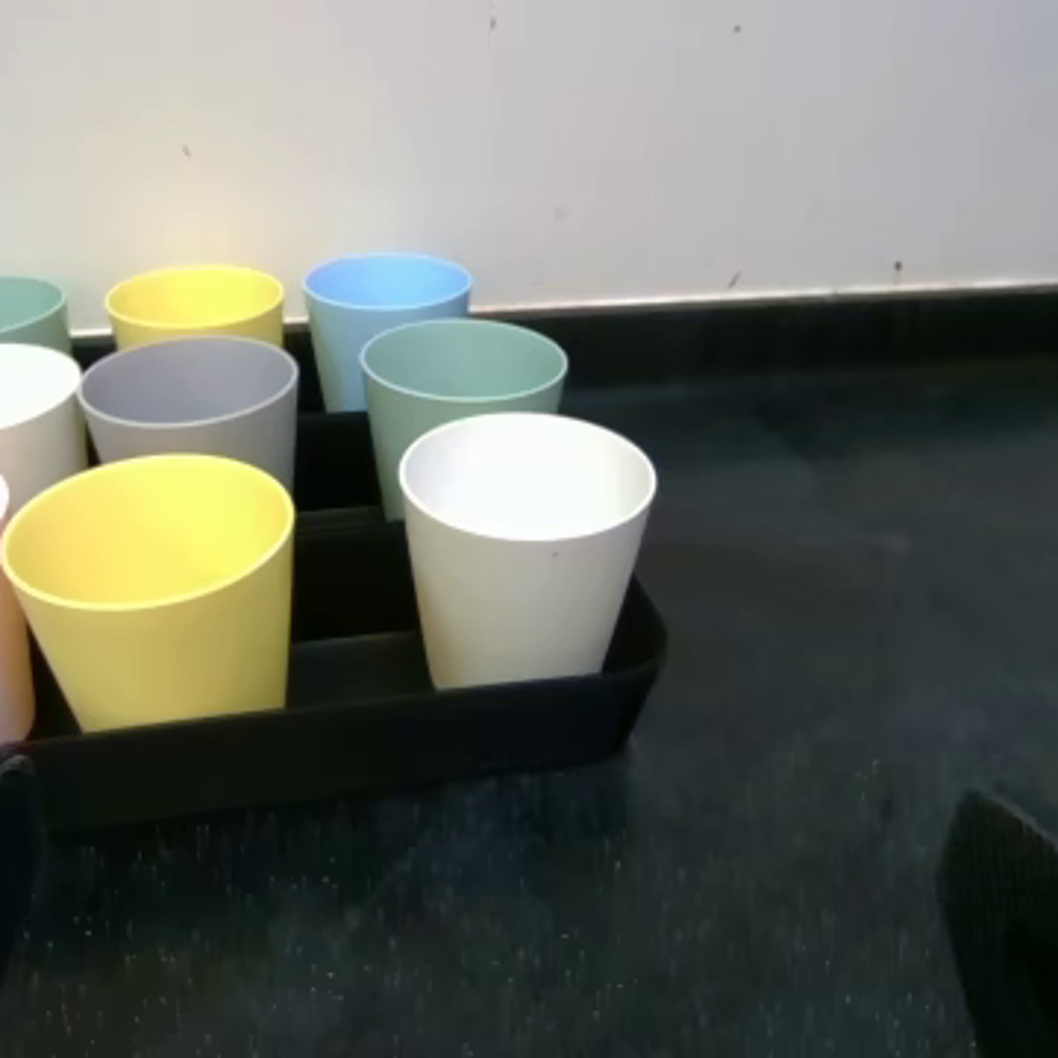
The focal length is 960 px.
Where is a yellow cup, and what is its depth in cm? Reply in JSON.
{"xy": [145, 553], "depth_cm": 29.5}
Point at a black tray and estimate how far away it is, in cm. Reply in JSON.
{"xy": [365, 733], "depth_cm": 27.3}
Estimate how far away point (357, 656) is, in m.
0.343
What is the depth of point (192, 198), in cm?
45.7
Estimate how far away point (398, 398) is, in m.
0.337
